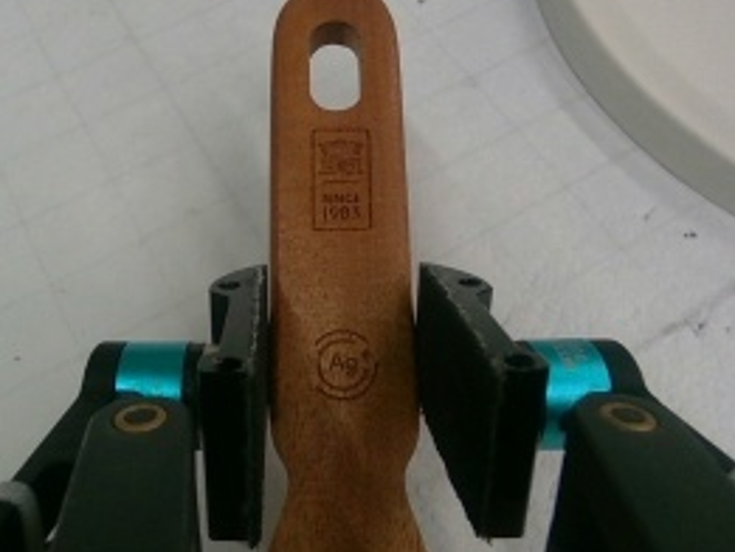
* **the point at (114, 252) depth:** 13.7 centimetres.
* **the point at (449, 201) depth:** 15.0 centimetres.
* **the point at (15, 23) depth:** 16.4 centimetres.
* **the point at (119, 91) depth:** 15.7 centimetres.
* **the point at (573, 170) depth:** 15.7 centimetres.
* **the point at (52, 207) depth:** 14.1 centimetres.
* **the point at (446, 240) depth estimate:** 14.6 centimetres.
